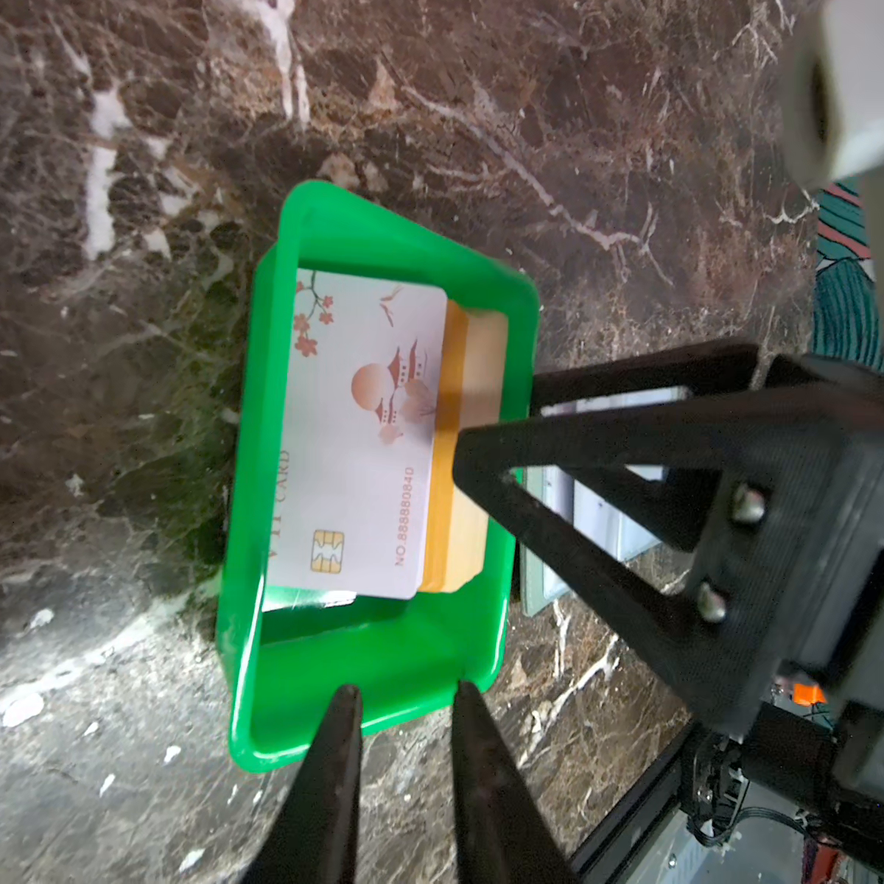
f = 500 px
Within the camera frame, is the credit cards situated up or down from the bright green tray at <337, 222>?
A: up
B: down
B
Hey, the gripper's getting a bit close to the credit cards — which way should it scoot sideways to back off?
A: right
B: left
A
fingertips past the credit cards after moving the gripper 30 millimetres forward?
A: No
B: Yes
A
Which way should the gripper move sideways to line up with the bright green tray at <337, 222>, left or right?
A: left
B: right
A
